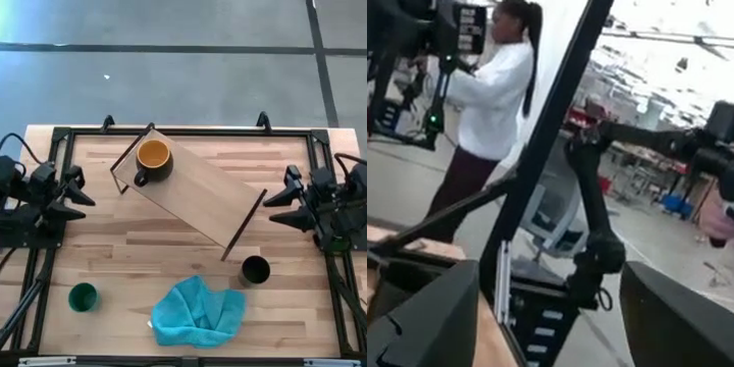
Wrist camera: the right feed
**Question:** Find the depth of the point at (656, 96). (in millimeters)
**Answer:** 4807

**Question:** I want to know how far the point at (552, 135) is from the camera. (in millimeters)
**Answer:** 809

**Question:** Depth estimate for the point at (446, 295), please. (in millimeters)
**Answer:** 81

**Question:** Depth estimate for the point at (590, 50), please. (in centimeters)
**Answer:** 78.5

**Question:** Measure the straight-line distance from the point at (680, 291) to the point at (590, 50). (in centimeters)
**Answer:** 74.0

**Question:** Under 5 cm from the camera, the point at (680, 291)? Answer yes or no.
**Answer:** No.

